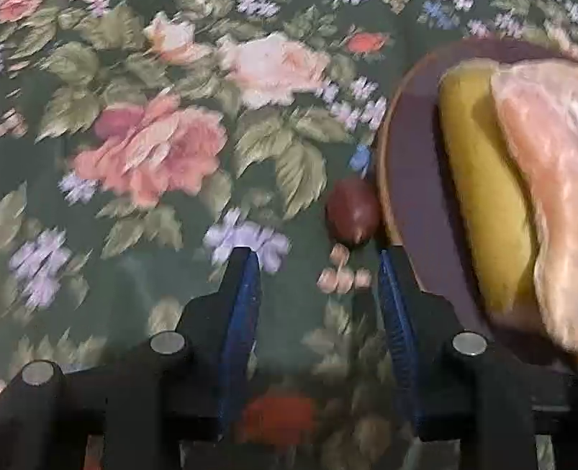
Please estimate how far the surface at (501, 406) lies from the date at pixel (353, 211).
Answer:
About 10.0 cm.
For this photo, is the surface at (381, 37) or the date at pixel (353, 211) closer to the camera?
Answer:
The date at pixel (353, 211).
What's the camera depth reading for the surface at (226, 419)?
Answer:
About 7.8 cm.
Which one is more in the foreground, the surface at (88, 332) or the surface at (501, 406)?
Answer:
The surface at (501, 406).
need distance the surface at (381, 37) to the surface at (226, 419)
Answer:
About 21.6 cm.
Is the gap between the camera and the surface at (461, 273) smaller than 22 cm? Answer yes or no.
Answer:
Yes.
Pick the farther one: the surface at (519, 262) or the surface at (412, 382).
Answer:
The surface at (519, 262).
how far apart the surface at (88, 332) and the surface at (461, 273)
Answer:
About 12.9 cm.
